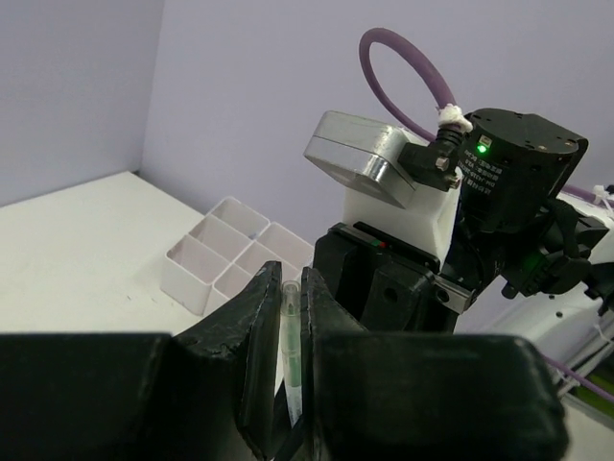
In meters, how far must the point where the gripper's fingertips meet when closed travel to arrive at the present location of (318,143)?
0.06

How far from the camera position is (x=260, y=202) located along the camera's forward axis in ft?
2.68

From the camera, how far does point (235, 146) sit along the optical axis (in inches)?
31.20

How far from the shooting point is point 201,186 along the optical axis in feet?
2.83

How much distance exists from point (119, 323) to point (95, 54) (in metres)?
0.47

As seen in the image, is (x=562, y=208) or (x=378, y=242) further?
(x=562, y=208)

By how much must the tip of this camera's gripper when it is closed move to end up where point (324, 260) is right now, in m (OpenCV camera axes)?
(0.015, -0.004, 0.036)

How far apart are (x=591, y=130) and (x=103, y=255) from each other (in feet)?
2.60

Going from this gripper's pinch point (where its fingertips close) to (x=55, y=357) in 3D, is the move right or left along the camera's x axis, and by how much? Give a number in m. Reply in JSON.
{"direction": "left", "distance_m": 0.016}

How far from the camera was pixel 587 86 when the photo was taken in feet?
1.76

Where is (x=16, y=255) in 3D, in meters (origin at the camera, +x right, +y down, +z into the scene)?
(-0.439, 0.033, 0.563)

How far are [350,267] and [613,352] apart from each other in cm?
67.8

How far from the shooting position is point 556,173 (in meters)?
0.19

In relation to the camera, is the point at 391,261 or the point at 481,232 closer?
the point at 391,261

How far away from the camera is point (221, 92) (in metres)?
0.76

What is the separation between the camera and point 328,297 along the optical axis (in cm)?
10.9

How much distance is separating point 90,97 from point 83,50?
8.5 centimetres

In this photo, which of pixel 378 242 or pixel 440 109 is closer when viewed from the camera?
pixel 440 109

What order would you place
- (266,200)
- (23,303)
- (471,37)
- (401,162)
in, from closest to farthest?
(401,162)
(23,303)
(471,37)
(266,200)

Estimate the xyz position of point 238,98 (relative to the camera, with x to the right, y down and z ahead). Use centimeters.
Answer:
(-13.7, -27.1, 75.1)

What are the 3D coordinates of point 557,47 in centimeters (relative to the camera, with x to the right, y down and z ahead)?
(35.9, -26.6, 53.3)

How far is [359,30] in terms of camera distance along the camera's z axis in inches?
24.59

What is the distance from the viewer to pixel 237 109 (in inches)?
29.91

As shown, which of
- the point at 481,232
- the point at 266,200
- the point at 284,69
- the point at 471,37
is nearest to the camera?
the point at 481,232

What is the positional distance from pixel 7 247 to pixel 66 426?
0.70 meters

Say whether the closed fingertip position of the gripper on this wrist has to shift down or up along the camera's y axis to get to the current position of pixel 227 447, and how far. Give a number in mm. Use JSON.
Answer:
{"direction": "down", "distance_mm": 23}

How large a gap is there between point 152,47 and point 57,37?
20.3cm
